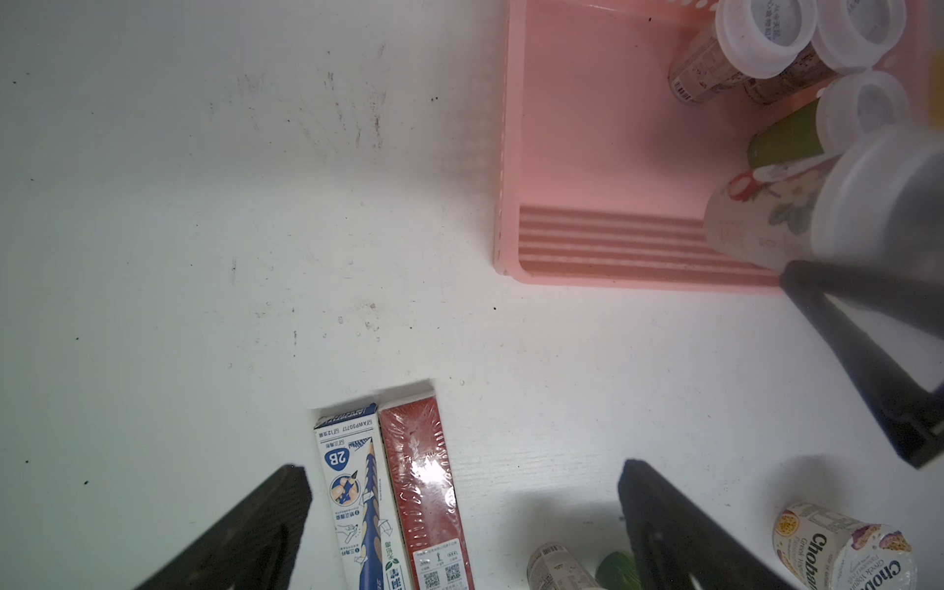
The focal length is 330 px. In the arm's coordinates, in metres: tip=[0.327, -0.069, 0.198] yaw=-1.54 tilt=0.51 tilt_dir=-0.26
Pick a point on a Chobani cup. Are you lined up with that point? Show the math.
Chobani cup: pixel (837, 551)
Spot straight below the gripper: (431, 359)
Error right in the picture ≈ 0.343 m
Error up in the picture ≈ -0.156 m
Picture right, in the arm's axes = (cos(yaw), sin(yaw)) = (cos(-1.54), sin(-1.54)) = (0.031, -1.000)
Picture up, in the arm's axes = (-sin(yaw), cos(yaw)) = (1.000, 0.031)
Move = error right × picture right + error up × picture up = 0.343 × (0.031, -1.000) + (-0.156) × (1.000, 0.031) = (-0.145, -0.348) m
New position = tip + move = (0.327, -0.069) + (-0.145, -0.348) = (0.182, -0.417) m
Distance to move = √((-0.145)² + (-0.348)²) = 0.377 m
Lined up (within 0.02 m)? 0.377 ≥ 0.02, so no
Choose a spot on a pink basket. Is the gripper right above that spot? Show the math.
Pink basket: pixel (617, 158)
Spot straight below the gripper: (431, 359)
Error right in the picture ≈ 0.171 m
Error up in the picture ≈ 0.169 m
Picture right, in the arm's axes = (cos(yaw), sin(yaw)) = (cos(-1.54), sin(-1.54)) = (0.031, -1.000)
Picture up, in the arm's axes = (-sin(yaw), cos(yaw)) = (1.000, 0.031)
Move = error right × picture right + error up × picture up = 0.171 × (0.031, -1.000) + 0.169 × (1.000, 0.031) = (0.174, -0.166) m
New position = tip + move = (0.327, -0.069) + (0.174, -0.166) = (0.501, -0.235) m
Distance to move = √(0.174² + (-0.166)²) = 0.240 m
Lined up (within 0.02 m)? 0.240 ≥ 0.02, so no
